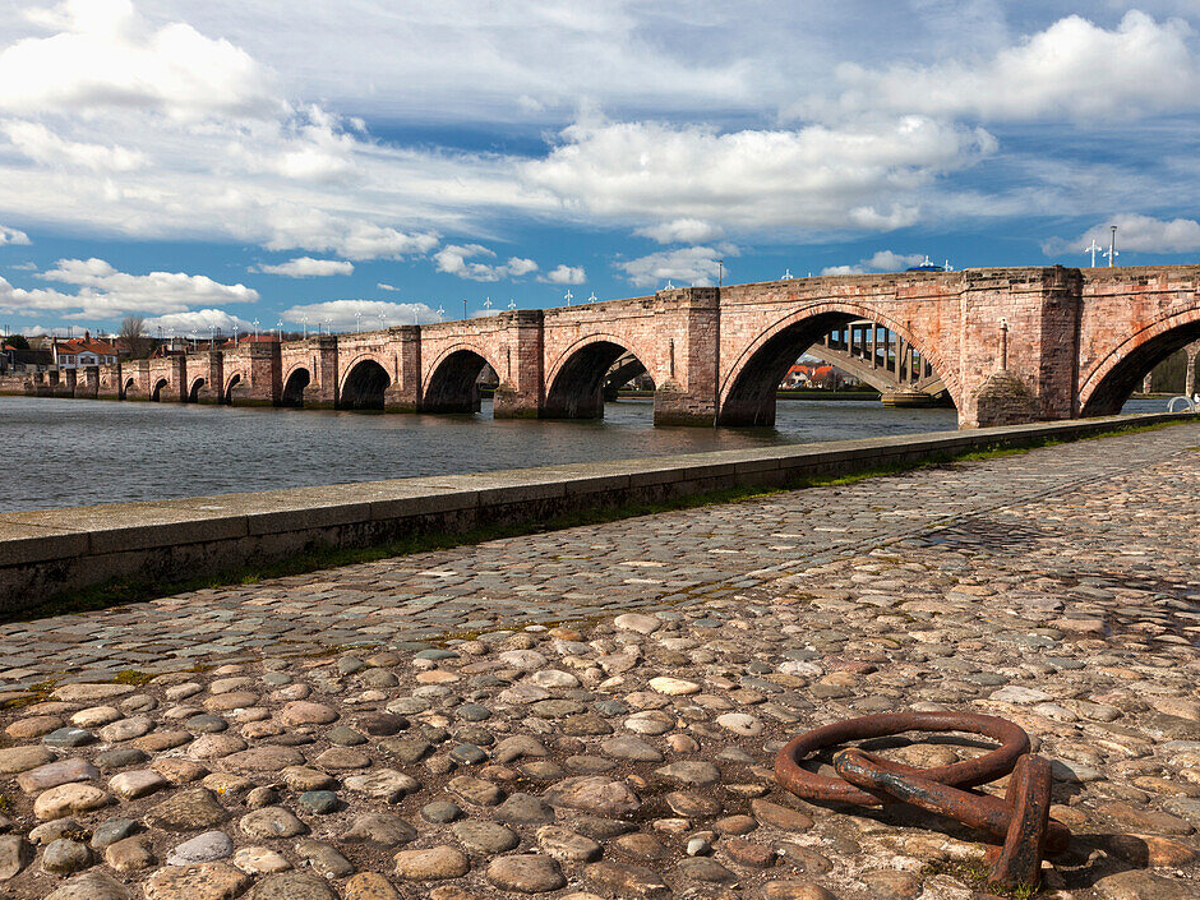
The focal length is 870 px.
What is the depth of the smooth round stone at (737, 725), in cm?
278.1
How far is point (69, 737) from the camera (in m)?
2.54
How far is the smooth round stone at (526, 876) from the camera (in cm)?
189.6
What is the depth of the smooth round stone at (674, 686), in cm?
311.7
